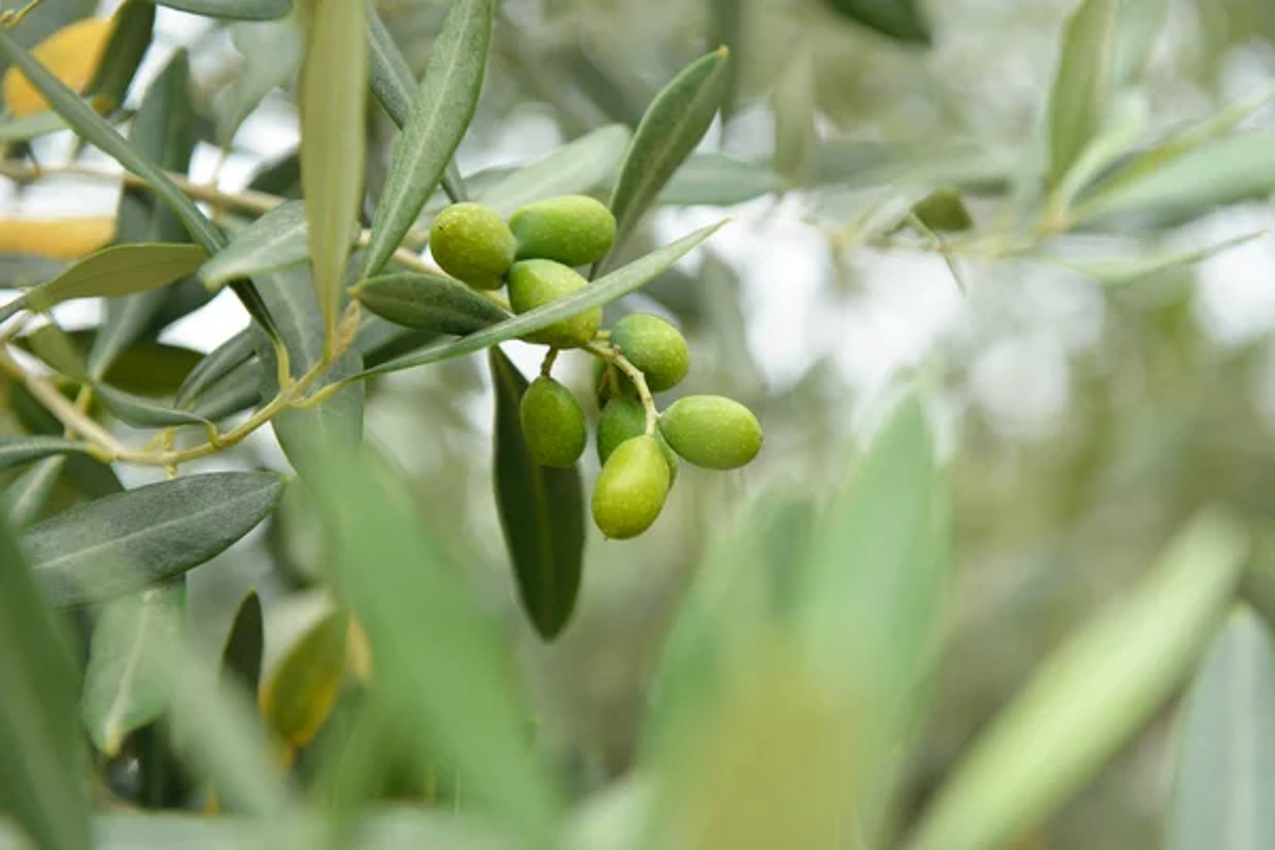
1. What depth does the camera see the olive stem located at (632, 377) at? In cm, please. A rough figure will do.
Along the camera's viewing axis, the olive stem located at (632, 377) is 34 centimeters out.
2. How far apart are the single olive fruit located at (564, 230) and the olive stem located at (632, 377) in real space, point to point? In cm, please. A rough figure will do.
Between the single olive fruit located at (564, 230) and the olive stem located at (632, 377), the distance is 3 centimeters.
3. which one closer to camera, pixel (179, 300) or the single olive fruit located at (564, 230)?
In this photo, of pixel (179, 300) and the single olive fruit located at (564, 230), the one closer to the camera is the single olive fruit located at (564, 230).
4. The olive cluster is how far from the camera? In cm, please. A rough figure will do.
The olive cluster sits 35 centimeters from the camera.
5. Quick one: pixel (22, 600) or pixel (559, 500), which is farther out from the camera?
Comparing pixel (22, 600) and pixel (559, 500), the more distant object is pixel (559, 500).
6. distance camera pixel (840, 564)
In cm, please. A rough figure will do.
The distance from the camera to pixel (840, 564) is 25 centimeters.
